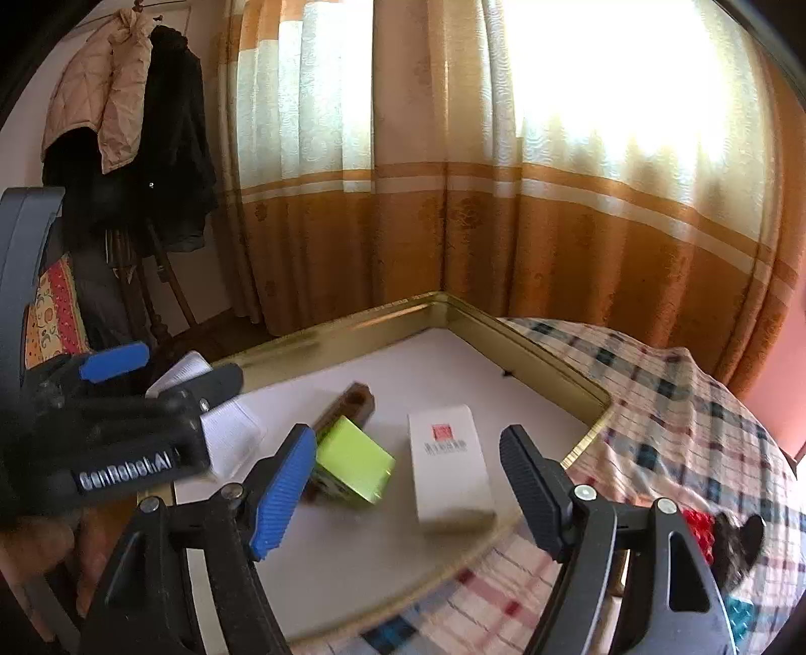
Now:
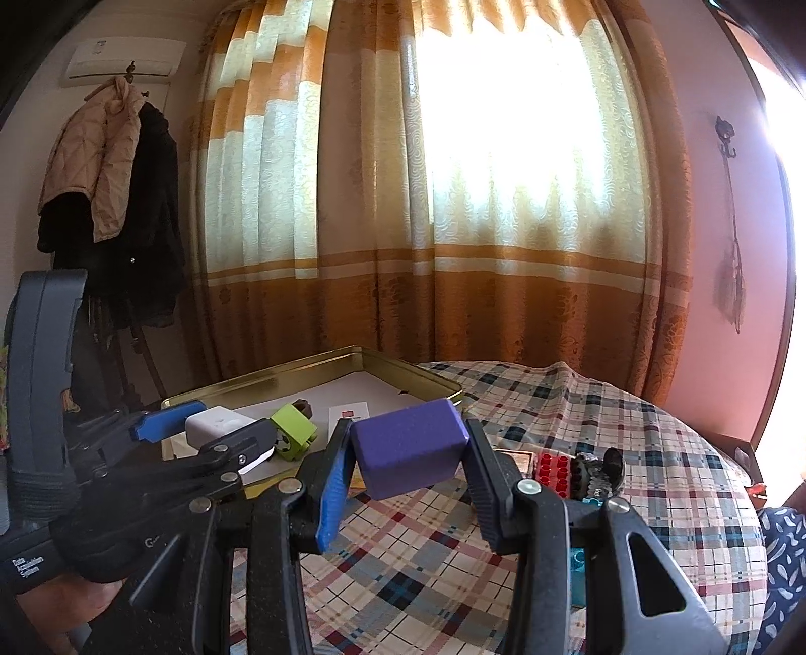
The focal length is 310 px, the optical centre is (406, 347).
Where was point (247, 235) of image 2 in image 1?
[286, 145]
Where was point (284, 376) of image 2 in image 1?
[334, 339]
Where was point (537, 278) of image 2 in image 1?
[642, 226]
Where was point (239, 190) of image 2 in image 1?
[276, 99]
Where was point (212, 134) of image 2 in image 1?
[242, 46]
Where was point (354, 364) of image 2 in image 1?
[434, 317]
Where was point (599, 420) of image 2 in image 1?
[724, 445]
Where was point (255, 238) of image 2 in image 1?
[295, 148]
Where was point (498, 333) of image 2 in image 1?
[590, 282]
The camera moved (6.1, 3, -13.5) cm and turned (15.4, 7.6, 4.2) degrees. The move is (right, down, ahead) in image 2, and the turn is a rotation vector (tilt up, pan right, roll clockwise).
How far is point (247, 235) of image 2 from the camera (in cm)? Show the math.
Same point in image 1: (286, 145)
Lens distortion: too large to triangulate
Depth ≈ 103.6 cm
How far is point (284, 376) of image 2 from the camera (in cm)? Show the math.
Same point in image 1: (334, 339)
Lens distortion: small
Corrected for the turn = (334, 339) rotated by (-15.4, -7.6, -4.2) degrees = (288, 433)
Disparity in y = 433 - 376 = 57 px
Pixels from centre = 433 - 347 = 86 px
Depth = (focal length × move down - pixels from centre × move ahead) / disparity = (310 × 3 - 86 × (-13.5)) / 57 = (930 - (-1161)) / 57 = 2091 / 57 = 36.7 cm
